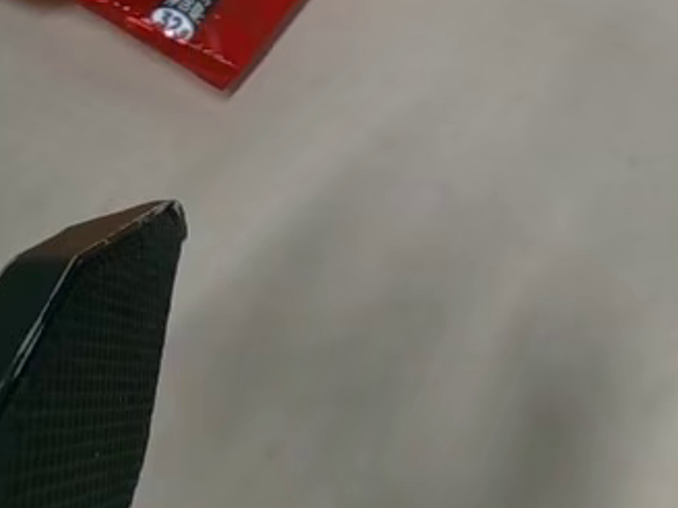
Which is the more faraway one, the point at (581, 238) or the point at (610, 488)?
(1) the point at (581, 238)
(2) the point at (610, 488)
=> (1) the point at (581, 238)
ok so the point at (480, 366) and the point at (23, 288), which one is further away from the camera in this shot
(1) the point at (23, 288)
(2) the point at (480, 366)
=> (2) the point at (480, 366)
How far do you reckon the point at (23, 288) is from the point at (610, 488)?
(1) 22.5cm
(2) 14.9cm
=> (2) 14.9cm
So how far away from us is the point at (300, 162) in this picture?
(1) 35.2cm
(2) 22.2cm
=> (2) 22.2cm
Is the point at (650, 85) or is the point at (402, 486) the farther one from the camera?
(1) the point at (650, 85)
(2) the point at (402, 486)
=> (1) the point at (650, 85)
What's the as-the-crow-flies distance from the point at (300, 162) to the point at (581, 238)?
(1) 7.9cm
(2) 4.0cm
=> (1) 7.9cm
How far do you reckon the point at (402, 486) is from the point at (650, 85)?
(1) 24.9cm
(2) 14.5cm
=> (2) 14.5cm
